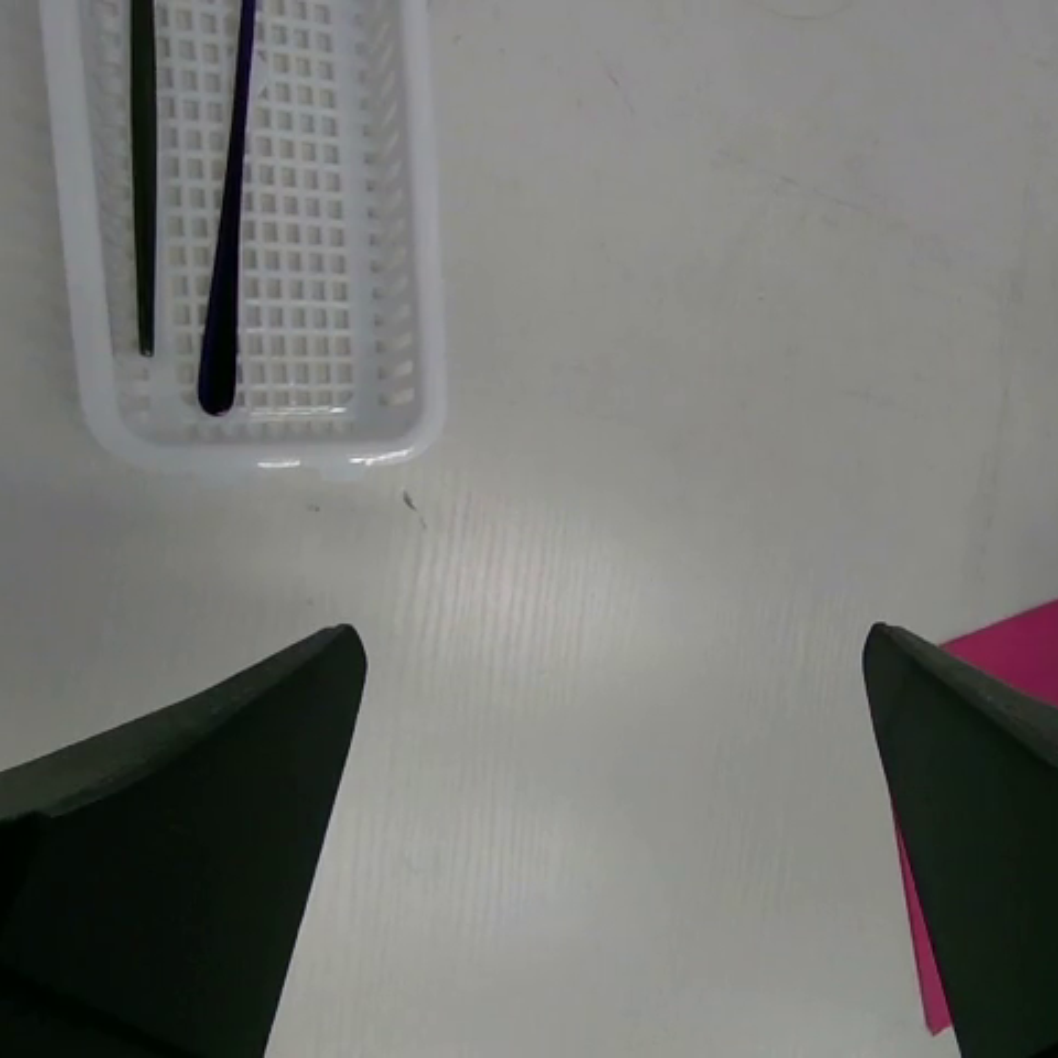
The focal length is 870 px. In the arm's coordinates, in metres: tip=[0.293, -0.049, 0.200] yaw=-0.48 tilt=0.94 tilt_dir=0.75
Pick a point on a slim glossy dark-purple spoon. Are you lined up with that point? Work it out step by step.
Slim glossy dark-purple spoon: at (225, 245)
Spot straight below the gripper: (400, 579)
Offset right in the picture ≈ -0.059 m
Offset up in the picture ≈ 0.114 m
Picture right, in the arm's axes = (cos(yaw), sin(yaw)) = (cos(-0.48), sin(-0.48)) = (0.887, -0.462)
Picture up, in the arm's axes = (-sin(yaw), cos(yaw)) = (0.462, 0.887)
Move = offset right × picture right + offset up × picture up = -0.059 × (0.887, -0.462) + 0.114 × (0.462, 0.887) = (0.000, 0.128) m
Goal = tip + move = (0.293, -0.049) + (0.000, 0.128) = (0.293, 0.079) m
Distance to move = √(0.000² + 0.128²) = 0.128 m
Lined up (within 0.02 m)? 0.128 ≥ 0.02, so no
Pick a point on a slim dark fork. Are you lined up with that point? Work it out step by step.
Slim dark fork: at (146, 199)
Spot straight below the gripper: (400, 579)
Offset right in the picture ≈ -0.083 m
Offset up in the picture ≈ 0.125 m
Picture right, in the arm's axes = (cos(yaw), sin(yaw)) = (cos(-0.48), sin(-0.48)) = (0.887, -0.462)
Picture up, in the arm's axes = (-sin(yaw), cos(yaw)) = (0.462, 0.887)
Move = offset right × picture right + offset up × picture up = -0.083 × (0.887, -0.462) + 0.125 × (0.462, 0.887) = (-0.016, 0.149) m
Goal = tip + move = (0.293, -0.049) + (-0.016, 0.149) = (0.277, 0.100) m
Distance to move = √((-0.016)² + 0.149²) = 0.150 m
Lined up (within 0.02 m)? 0.150 ≥ 0.02, so no
